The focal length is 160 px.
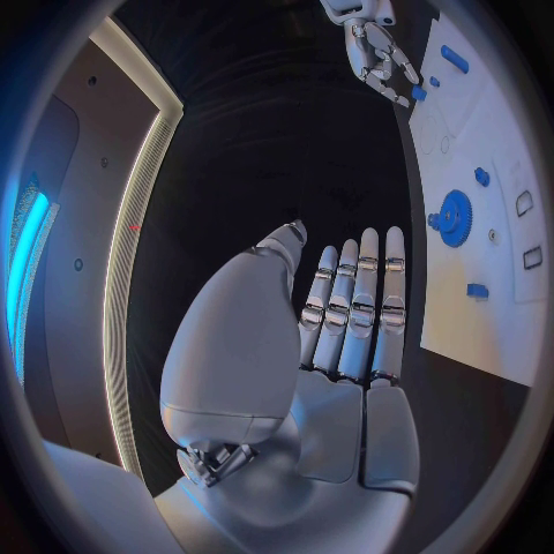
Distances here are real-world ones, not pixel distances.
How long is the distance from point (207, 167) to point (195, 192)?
0.502 ft

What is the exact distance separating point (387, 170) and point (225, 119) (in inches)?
44.80

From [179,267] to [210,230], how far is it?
0.273 m

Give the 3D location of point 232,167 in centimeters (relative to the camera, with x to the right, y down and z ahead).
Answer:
(-27.5, -51.1, 81.3)

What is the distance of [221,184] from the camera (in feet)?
2.681

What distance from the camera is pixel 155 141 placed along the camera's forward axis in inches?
39.86

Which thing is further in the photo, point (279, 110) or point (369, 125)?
point (279, 110)

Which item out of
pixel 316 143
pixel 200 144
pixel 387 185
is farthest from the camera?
pixel 200 144

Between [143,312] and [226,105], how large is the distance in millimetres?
1467

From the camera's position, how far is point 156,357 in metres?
0.799

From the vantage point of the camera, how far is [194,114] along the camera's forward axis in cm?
111.4

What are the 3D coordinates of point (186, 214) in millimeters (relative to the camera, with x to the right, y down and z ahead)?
(-590, -322, 868)

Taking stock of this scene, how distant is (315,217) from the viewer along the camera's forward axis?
2.105 feet

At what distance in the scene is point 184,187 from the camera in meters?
0.923

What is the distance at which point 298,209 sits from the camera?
667 millimetres

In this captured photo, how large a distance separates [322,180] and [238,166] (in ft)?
1.577

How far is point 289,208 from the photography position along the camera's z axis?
67.9 cm

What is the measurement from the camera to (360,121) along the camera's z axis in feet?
2.144

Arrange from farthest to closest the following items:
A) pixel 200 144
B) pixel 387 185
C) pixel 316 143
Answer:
pixel 200 144 > pixel 316 143 > pixel 387 185

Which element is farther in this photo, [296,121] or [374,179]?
[296,121]

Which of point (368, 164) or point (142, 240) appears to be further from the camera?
point (142, 240)

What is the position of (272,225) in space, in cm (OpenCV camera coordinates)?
(-3.0, -18.5, 68.7)

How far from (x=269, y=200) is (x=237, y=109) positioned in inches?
32.54
